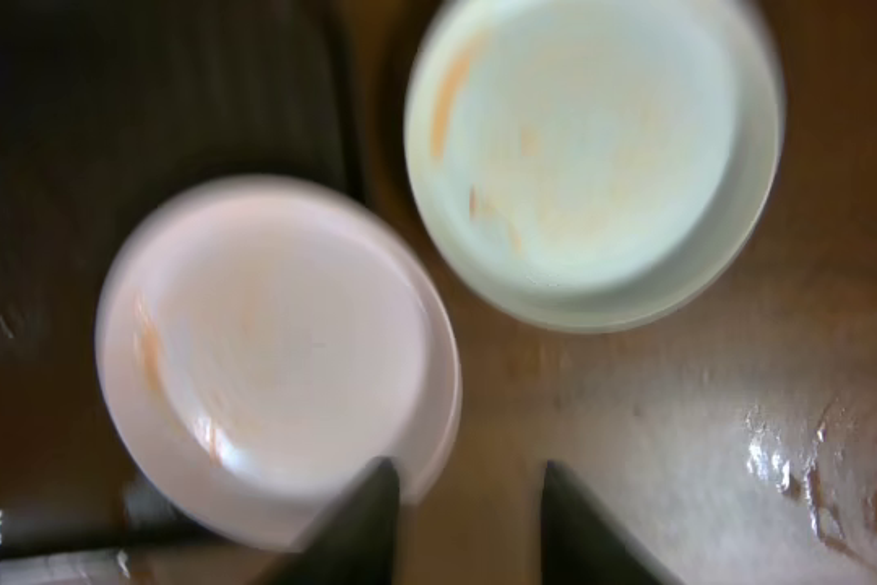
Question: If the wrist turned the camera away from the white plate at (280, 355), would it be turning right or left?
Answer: right

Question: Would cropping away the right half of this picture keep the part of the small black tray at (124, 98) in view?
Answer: yes

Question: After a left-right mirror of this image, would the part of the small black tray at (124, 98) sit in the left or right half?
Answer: right

